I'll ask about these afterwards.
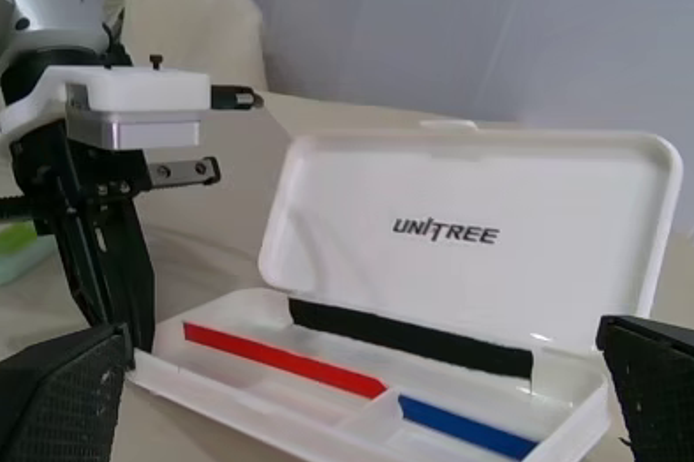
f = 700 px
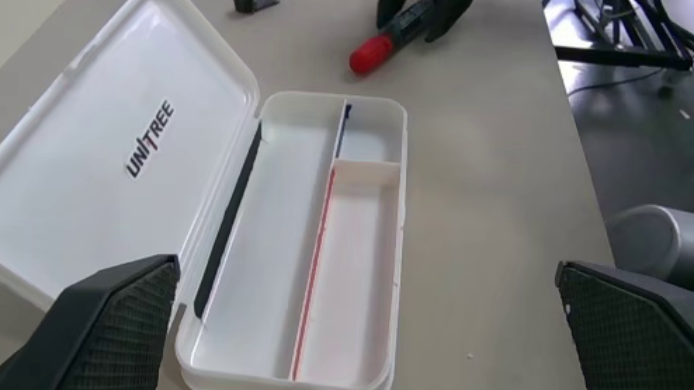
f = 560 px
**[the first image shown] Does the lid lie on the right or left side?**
Right.

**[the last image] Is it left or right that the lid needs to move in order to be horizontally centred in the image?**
Right.

